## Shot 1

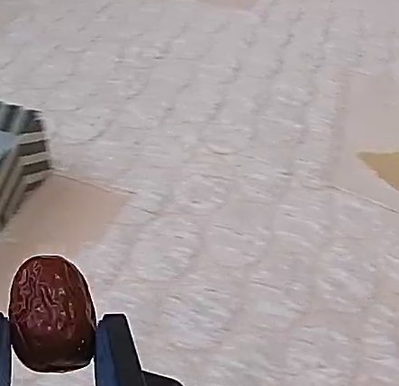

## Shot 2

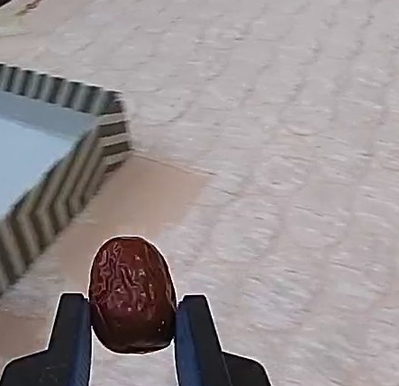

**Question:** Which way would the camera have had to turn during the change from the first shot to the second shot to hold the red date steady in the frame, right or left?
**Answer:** right

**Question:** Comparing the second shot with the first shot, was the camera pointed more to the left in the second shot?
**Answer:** yes

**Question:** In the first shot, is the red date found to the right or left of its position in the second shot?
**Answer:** left

